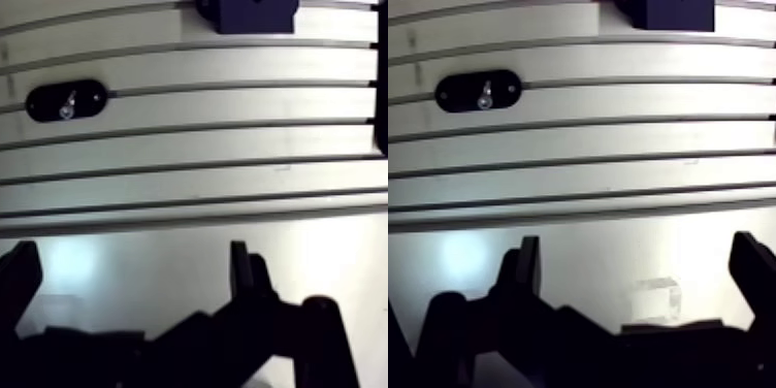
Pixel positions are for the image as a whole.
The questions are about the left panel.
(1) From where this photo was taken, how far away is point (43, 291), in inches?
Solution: Roughly 22.3 inches.
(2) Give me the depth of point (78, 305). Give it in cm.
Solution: Roughly 57.8 centimetres.
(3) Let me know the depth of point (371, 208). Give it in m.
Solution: Roughly 0.526 metres.
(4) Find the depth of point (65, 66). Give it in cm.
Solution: Roughly 44.5 centimetres.
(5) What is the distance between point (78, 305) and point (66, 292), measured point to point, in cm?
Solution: Roughly 3.0 centimetres.
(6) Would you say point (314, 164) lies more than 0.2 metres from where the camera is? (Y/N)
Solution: Y.
